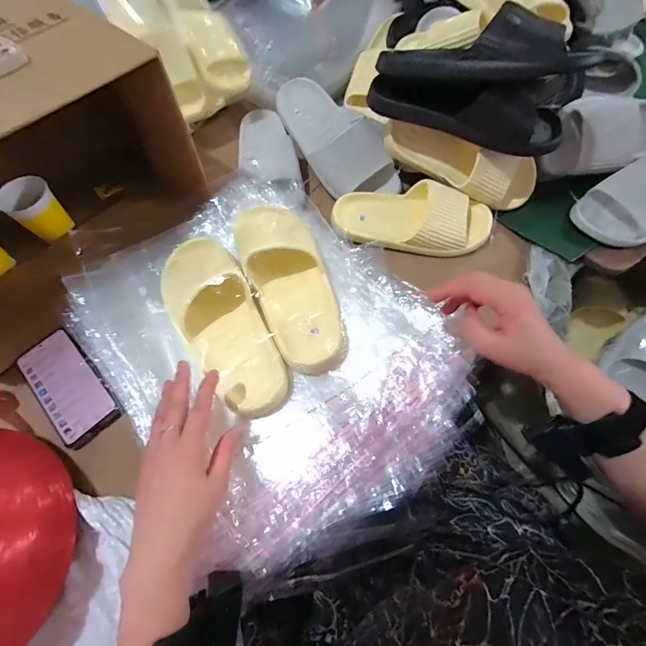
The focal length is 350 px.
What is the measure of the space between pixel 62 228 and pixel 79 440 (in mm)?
356

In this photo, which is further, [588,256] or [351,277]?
[588,256]

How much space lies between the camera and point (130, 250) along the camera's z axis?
50.0cm

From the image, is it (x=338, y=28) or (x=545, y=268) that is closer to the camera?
(x=545, y=268)

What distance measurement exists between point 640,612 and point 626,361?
528 millimetres

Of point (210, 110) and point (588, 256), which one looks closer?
point (588, 256)

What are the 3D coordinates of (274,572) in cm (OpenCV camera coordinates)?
(-4.8, 25.1, 35.3)

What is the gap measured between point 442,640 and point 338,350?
11.13 inches

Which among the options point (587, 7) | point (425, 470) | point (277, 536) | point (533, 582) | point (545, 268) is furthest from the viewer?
point (587, 7)

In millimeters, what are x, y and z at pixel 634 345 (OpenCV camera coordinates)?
(532, 39, 600)

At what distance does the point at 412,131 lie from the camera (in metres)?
0.538

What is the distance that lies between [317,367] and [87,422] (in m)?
0.305

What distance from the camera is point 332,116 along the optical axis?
59.3 centimetres

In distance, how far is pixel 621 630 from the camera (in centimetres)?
18.7

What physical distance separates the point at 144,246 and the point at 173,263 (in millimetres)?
69

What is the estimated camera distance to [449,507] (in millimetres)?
492

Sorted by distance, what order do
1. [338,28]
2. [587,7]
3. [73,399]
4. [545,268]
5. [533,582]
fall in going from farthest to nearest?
1. [338,28]
2. [587,7]
3. [545,268]
4. [73,399]
5. [533,582]

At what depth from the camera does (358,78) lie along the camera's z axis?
2.148 ft

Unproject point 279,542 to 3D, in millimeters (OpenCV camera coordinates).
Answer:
(-44, 221, 353)

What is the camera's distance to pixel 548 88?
1.670ft

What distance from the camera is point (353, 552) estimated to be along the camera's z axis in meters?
0.408

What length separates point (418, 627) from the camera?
223 millimetres

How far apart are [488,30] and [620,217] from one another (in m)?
0.347
